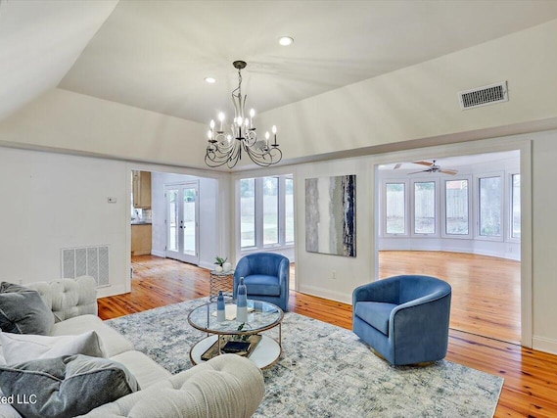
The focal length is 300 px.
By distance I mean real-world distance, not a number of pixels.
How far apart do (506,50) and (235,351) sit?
357 cm

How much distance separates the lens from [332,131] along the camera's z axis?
14.0ft

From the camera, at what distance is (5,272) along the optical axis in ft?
12.7

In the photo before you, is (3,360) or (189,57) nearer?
(3,360)

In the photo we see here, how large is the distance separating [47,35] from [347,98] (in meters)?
3.09

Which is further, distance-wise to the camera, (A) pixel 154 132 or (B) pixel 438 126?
(A) pixel 154 132

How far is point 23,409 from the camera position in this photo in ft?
3.43

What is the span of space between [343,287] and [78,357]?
408 centimetres

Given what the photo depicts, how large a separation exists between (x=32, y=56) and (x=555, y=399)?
4.63 meters

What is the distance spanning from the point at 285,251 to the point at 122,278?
4.05 m

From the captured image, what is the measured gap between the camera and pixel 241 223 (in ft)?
23.4

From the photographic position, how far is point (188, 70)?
10.7ft

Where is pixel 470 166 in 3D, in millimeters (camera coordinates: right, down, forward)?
(5813, -1282, 9505)

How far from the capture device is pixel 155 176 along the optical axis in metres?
9.14

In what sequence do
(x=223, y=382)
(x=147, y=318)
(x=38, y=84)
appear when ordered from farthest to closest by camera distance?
1. (x=147, y=318)
2. (x=38, y=84)
3. (x=223, y=382)

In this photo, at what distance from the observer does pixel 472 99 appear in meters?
3.08

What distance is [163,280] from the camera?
6.04m

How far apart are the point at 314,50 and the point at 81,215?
13.5ft

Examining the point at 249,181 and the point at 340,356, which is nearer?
the point at 340,356

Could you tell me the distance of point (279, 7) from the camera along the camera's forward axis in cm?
227

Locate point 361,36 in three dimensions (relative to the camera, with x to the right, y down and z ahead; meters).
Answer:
(0.72, -1.51, 2.70)

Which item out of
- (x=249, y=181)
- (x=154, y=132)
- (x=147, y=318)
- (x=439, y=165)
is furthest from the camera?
(x=439, y=165)

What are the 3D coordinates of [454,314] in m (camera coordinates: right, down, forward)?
(2.40, 1.44, 4.26)
